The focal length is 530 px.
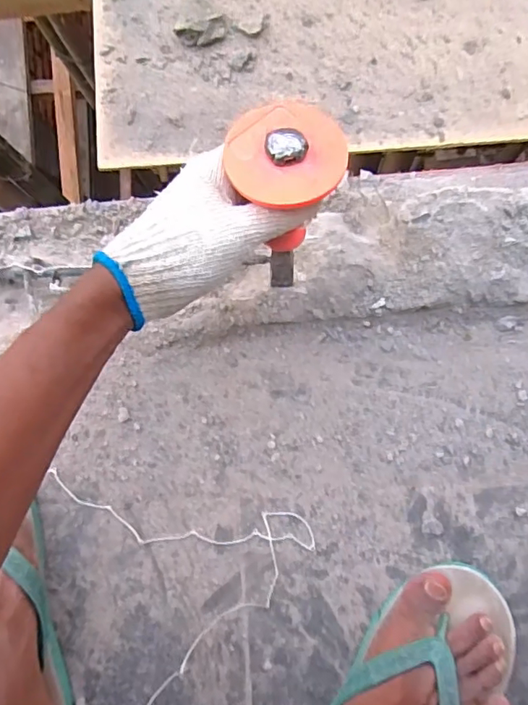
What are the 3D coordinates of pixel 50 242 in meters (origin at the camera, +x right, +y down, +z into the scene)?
(-0.263, -0.136, 0.652)

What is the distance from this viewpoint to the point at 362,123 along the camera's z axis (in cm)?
60.7

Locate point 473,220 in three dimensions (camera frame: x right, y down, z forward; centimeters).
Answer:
(18.2, -11.5, 45.9)

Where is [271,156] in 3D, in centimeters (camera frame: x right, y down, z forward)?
(0.5, -12.2, 32.9)

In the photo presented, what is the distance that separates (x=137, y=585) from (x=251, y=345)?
245mm

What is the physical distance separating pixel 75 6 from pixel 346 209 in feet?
1.786

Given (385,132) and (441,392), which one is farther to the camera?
(385,132)

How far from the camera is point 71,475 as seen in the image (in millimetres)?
498

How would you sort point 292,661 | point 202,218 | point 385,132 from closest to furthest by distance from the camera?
point 202,218, point 292,661, point 385,132

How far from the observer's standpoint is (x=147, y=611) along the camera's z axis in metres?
0.487

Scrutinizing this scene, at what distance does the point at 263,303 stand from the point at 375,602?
0.285m

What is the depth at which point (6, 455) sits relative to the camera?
0.897 ft

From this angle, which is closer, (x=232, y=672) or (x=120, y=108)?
(x=232, y=672)

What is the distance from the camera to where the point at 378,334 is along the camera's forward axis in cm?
48.2

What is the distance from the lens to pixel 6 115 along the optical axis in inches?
64.10

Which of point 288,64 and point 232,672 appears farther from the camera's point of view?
point 288,64

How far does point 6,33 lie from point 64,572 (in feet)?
5.667

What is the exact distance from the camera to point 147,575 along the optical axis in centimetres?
48.8

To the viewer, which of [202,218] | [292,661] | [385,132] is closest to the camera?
[202,218]

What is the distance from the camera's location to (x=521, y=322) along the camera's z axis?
0.471 metres

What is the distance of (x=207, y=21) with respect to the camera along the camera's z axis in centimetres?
60.2

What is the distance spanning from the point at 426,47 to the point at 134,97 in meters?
0.341

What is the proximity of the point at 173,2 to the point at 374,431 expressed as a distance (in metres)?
0.543
